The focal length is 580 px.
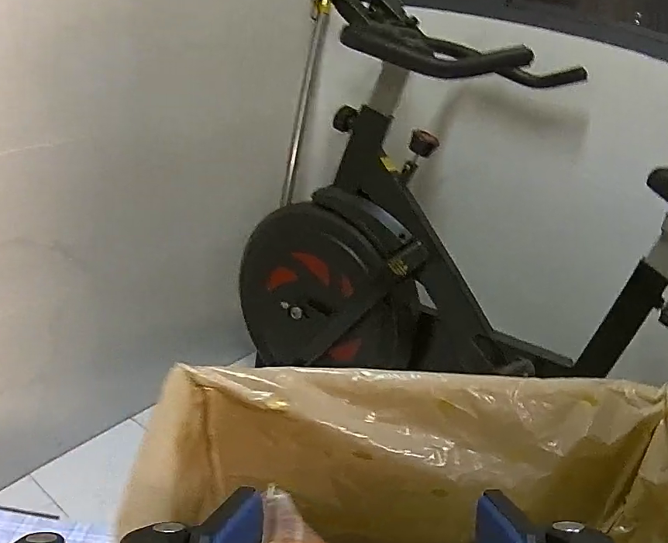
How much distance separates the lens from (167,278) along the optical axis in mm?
1245

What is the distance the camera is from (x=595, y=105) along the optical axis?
3.429 ft

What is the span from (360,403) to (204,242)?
3.533 feet

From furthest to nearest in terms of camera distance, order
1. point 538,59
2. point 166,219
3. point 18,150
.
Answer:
1. point 166,219
2. point 538,59
3. point 18,150

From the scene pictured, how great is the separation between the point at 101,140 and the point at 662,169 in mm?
965

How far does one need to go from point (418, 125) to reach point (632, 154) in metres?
0.488

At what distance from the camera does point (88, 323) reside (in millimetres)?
1108

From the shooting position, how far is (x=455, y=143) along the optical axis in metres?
1.255

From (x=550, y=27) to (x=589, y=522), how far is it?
3.682 feet

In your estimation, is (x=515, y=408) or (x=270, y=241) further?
(x=270, y=241)

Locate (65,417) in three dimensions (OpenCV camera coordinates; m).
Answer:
(-0.578, 0.290, 1.109)

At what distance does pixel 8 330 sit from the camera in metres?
0.957

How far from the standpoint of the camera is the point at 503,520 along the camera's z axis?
11.1 centimetres

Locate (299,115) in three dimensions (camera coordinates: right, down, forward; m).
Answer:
(-0.090, -0.397, 1.433)

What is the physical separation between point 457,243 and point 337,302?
0.328 meters

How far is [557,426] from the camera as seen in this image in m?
0.287

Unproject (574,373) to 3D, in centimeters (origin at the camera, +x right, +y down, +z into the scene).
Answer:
(41.5, 16.7, 92.4)

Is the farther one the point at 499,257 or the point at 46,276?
the point at 499,257

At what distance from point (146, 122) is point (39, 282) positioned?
37.3cm

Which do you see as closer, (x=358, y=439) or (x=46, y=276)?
(x=358, y=439)

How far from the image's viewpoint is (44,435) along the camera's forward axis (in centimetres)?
107.5

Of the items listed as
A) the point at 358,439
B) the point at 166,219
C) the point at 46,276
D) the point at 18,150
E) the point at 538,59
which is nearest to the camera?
the point at 358,439

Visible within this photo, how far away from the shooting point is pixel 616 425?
0.290 metres
